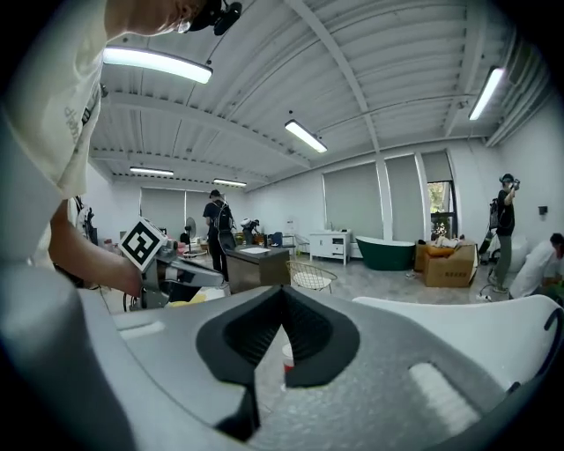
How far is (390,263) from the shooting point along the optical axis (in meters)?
2.119

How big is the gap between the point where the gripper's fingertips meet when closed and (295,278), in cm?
136.0

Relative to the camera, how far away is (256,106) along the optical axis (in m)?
1.592

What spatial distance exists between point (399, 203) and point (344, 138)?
1.928 metres

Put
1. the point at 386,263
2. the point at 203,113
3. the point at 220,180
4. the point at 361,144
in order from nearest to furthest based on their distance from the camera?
the point at 203,113, the point at 386,263, the point at 361,144, the point at 220,180

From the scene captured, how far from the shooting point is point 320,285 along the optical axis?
1186 millimetres

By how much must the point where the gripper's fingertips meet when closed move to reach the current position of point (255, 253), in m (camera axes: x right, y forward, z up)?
(-0.312, 1.356, -0.285)

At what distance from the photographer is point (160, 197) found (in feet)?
12.134

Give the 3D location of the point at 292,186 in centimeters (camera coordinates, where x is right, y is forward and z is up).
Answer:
(29.0, 436.0, 124.0)

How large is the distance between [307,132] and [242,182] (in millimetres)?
3051

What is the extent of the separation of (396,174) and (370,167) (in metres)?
0.655

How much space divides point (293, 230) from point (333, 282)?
7.840ft

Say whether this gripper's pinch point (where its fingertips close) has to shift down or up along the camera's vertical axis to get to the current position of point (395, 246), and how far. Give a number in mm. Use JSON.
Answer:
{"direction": "down", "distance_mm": 369}

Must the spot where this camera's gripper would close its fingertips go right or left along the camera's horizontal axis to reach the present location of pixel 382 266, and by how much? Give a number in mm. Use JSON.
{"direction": "right", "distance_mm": 1975}

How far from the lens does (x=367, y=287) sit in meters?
1.763

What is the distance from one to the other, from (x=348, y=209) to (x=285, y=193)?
213.2 cm

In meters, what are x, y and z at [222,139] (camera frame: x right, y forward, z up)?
(-1.259, 2.353, 1.732)

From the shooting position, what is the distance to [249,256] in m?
1.353

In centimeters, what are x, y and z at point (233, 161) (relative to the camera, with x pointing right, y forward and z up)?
(-139.6, 337.8, 171.2)

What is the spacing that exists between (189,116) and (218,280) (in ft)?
7.607

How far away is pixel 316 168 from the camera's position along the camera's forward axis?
3.795m

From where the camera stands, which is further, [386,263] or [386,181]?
[386,181]

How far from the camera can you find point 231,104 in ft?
4.848

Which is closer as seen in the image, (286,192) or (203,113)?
(203,113)

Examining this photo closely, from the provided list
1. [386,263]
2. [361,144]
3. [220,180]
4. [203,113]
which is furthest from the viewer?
[220,180]

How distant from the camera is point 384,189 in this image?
268.1 cm

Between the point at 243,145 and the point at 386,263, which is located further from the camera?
the point at 243,145
